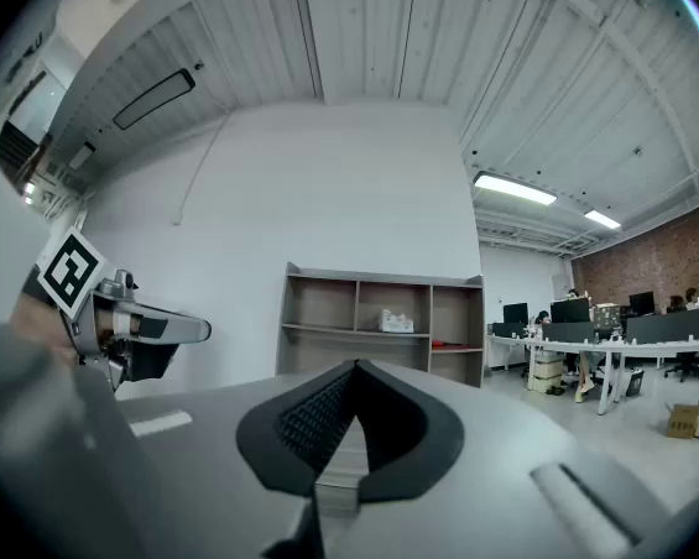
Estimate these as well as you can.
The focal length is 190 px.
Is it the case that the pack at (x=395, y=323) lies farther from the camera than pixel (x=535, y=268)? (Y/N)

N.

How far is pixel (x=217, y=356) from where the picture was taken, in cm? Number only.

83.9

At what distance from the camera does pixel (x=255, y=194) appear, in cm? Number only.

101.5

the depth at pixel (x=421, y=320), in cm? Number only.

81.5

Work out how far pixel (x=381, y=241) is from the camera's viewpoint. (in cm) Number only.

91.6

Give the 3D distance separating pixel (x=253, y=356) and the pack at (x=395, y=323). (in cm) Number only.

69.4

